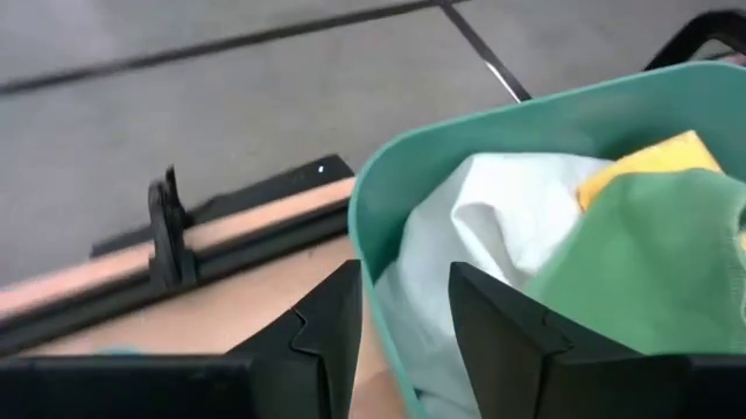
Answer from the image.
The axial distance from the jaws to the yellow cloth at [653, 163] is 11.4 centimetres.
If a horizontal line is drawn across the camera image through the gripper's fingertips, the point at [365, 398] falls below it.
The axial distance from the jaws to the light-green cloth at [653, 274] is 5.0 centimetres.
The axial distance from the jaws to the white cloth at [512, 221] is 7.0 centimetres.
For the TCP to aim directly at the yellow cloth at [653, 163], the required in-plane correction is 14.7 centimetres right and 1.0 centimetres up.
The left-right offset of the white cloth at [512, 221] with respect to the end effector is 5.4 centimetres right.
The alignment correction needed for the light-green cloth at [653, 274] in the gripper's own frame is 11.2 centimetres right and 2.6 centimetres down.
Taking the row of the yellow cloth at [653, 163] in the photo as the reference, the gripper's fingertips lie below it.
